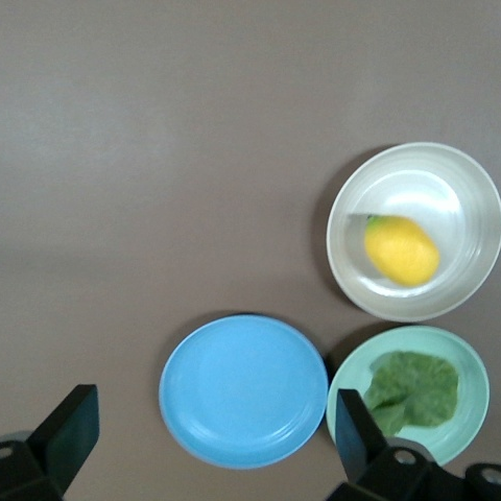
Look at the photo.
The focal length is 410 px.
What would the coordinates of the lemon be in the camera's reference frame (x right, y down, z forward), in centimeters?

(16.0, -0.5, 40.9)

